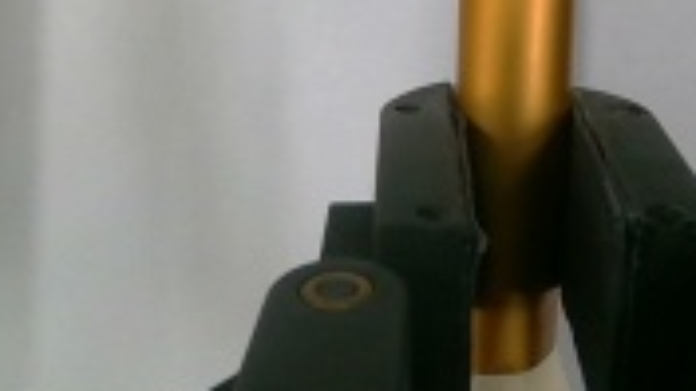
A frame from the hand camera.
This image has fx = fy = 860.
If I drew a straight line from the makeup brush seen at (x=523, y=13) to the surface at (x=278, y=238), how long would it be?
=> 0.104 m
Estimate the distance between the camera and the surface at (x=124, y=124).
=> 0.175 m
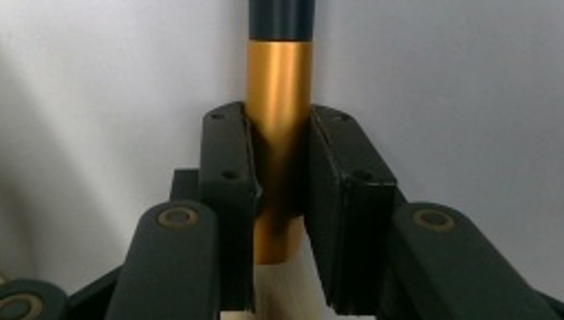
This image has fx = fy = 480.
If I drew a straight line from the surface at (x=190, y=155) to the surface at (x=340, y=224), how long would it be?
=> 0.046 m
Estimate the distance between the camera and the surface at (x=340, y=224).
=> 0.076 m
